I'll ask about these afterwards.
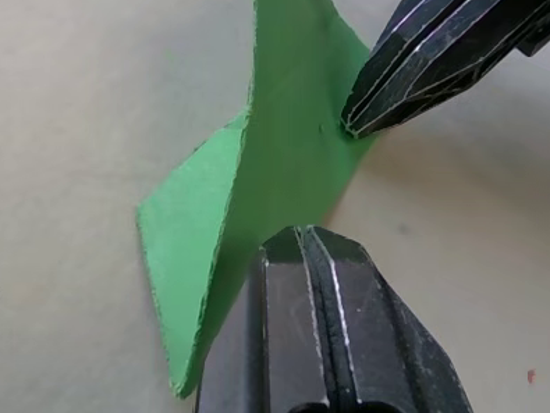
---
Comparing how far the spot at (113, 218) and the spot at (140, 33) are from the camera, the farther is the spot at (140, 33).
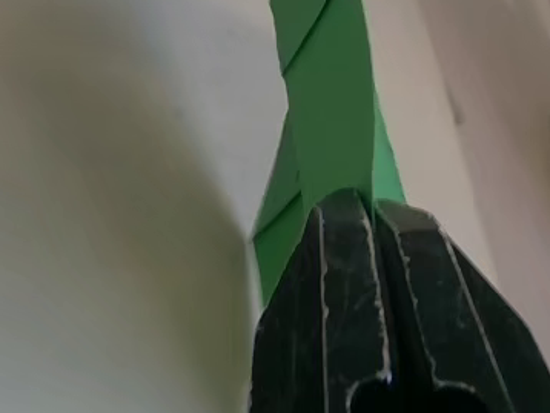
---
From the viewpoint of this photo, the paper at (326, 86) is 11 cm away.
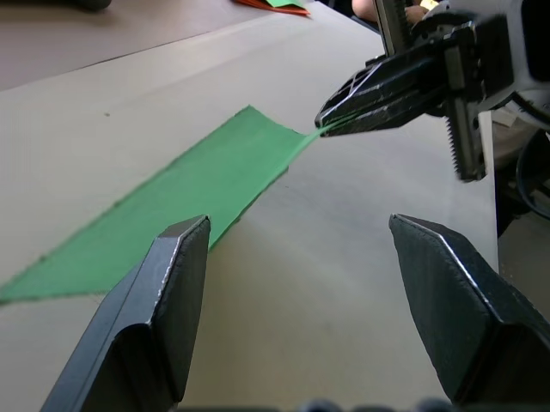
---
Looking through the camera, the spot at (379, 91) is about 15 cm away.
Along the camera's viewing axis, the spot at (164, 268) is 7 cm out.
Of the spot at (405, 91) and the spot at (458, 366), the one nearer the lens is the spot at (458, 366).
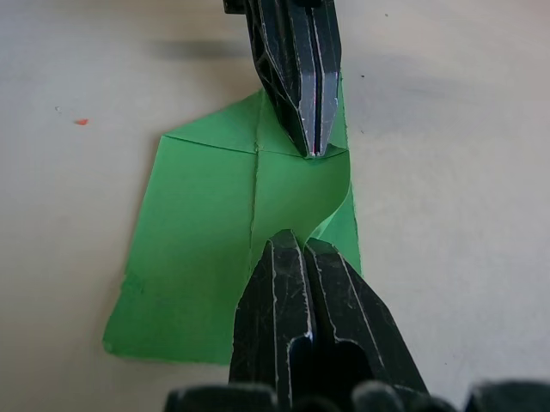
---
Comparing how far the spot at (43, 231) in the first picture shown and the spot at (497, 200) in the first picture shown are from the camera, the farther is the spot at (497, 200) in the first picture shown.
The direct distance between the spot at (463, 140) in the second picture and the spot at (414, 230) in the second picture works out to 29 cm.
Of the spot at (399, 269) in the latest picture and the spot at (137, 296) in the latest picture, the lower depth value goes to the spot at (137, 296) in the latest picture.
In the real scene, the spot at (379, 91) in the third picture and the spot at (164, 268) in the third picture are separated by 13 cm, point to point.
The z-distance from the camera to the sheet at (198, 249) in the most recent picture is 11 cm.
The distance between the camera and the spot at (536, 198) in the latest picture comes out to 15 cm.
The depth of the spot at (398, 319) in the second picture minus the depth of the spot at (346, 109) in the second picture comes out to -4 cm.
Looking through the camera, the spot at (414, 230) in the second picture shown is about 8 cm away.
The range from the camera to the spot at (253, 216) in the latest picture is 11 cm.
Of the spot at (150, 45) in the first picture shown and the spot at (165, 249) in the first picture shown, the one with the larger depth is the spot at (150, 45) in the first picture shown.
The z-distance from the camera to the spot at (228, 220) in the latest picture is 11 cm.
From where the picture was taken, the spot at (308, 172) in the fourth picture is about 13 cm away.
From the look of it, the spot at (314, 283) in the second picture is 7 cm from the camera.
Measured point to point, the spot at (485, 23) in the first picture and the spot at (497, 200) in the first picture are 6 cm apart.
